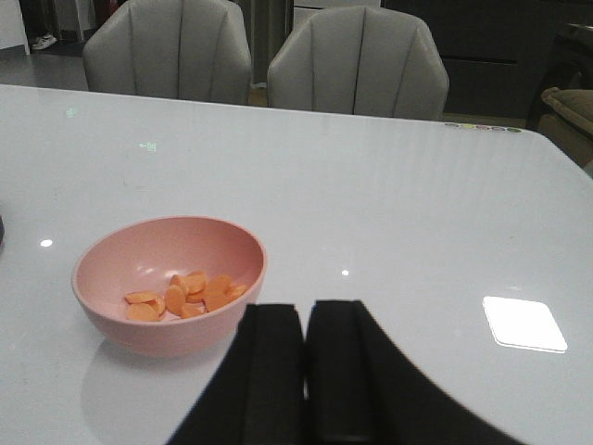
Input: What's the straight-line gap from fingertip to the bowl @ (x=139, y=257)?
Output: Around 290 mm, I'd say.
